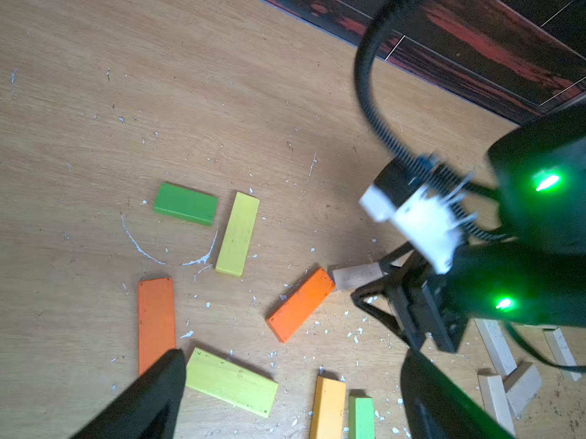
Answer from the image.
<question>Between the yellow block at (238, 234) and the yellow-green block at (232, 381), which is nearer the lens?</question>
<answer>the yellow-green block</answer>
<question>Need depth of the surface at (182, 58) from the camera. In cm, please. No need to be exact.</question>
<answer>approximately 34 centimetres</answer>
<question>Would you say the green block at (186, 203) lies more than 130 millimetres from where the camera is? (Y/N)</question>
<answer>Y</answer>
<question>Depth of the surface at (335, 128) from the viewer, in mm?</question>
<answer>approximately 411 millimetres</answer>
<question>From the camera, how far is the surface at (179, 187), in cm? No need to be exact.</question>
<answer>approximately 27 centimetres</answer>
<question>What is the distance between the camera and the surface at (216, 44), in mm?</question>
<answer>approximately 371 millimetres</answer>
